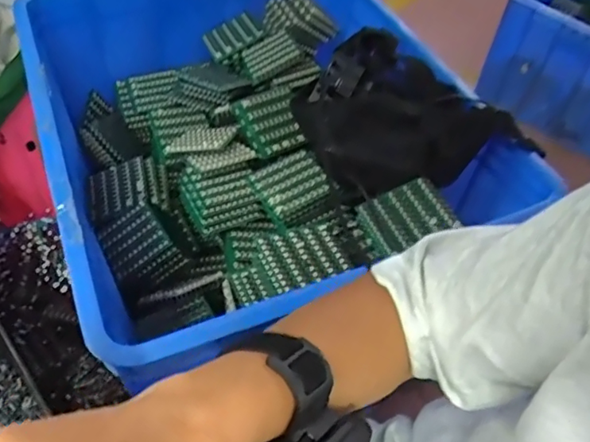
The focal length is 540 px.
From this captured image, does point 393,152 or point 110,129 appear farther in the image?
point 110,129

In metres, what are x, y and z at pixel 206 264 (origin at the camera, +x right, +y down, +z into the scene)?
(-0.121, 0.059, 0.732)

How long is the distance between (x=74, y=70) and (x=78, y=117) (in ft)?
0.255

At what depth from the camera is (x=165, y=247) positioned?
645mm

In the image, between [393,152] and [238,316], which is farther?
[393,152]

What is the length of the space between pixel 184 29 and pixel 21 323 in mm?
508

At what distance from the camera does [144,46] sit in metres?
0.853

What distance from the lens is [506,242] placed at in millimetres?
318

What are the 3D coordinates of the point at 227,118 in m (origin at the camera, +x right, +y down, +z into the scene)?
(-0.100, -0.152, 0.794)

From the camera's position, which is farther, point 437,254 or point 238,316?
point 238,316

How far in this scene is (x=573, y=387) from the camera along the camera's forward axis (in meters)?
0.270

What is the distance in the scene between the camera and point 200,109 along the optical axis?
803 millimetres

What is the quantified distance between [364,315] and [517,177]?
34.4cm

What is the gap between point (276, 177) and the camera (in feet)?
2.076

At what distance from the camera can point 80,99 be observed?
0.875m

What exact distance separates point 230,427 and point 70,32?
0.746 m

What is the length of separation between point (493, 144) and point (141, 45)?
56.1 centimetres

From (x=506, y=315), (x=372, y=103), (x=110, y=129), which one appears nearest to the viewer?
(x=506, y=315)

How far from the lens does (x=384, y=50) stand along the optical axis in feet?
2.150

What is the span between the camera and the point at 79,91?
2.849 feet

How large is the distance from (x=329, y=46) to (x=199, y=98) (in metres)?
0.235

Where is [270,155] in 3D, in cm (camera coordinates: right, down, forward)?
(-3.3, -8.8, 72.3)

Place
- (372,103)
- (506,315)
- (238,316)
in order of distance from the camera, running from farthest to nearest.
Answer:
(372,103) > (238,316) > (506,315)
